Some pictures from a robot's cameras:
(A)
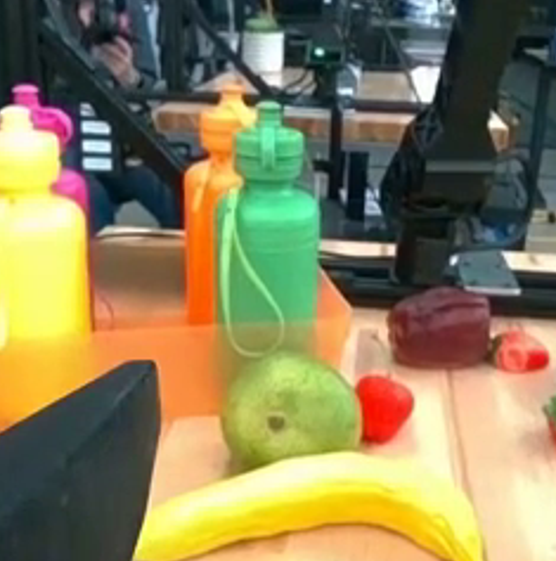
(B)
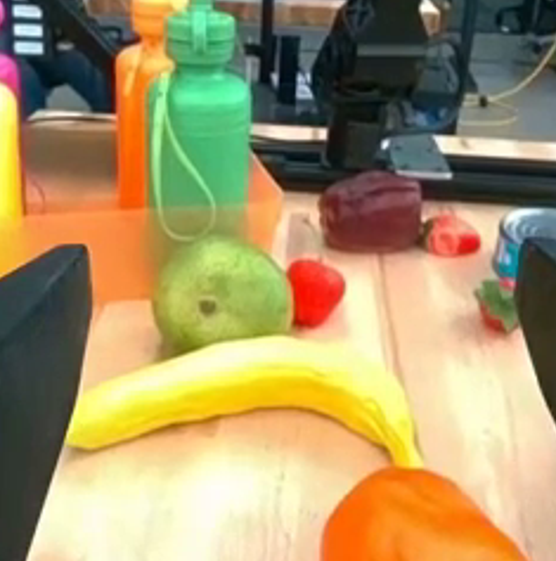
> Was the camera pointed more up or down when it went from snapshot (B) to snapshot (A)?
Up
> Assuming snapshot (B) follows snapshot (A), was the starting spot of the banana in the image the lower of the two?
Yes
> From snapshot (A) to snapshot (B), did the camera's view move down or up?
Down
